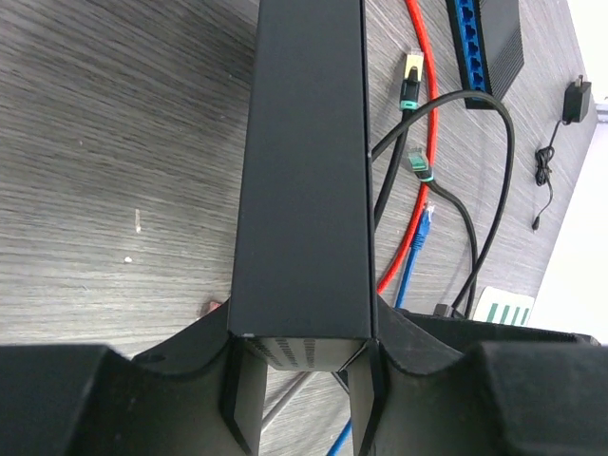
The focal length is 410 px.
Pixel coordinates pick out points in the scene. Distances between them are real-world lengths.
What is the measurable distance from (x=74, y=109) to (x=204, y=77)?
5.8cm

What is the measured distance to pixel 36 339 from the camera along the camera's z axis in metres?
0.165

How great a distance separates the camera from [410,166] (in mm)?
336

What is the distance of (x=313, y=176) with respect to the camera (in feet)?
0.297

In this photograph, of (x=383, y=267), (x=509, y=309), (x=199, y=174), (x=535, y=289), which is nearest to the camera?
(x=199, y=174)

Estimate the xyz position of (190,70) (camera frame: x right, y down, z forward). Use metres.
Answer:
(-0.050, -0.069, 0.181)

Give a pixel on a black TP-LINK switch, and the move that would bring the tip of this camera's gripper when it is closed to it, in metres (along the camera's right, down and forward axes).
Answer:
(304,171), offset (0.000, -0.031, -0.058)

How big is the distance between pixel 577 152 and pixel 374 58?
0.667 meters

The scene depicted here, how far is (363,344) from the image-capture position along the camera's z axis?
82 millimetres

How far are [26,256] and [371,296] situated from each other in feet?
0.455

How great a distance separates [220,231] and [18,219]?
8.9cm

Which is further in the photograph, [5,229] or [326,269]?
[5,229]

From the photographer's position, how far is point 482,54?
1.076 feet

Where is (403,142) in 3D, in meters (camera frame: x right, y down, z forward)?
(0.071, -0.061, 0.292)

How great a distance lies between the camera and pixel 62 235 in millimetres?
162

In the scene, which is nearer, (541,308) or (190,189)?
(190,189)

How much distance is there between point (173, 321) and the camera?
21.0 centimetres

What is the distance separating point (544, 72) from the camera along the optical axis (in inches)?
20.08
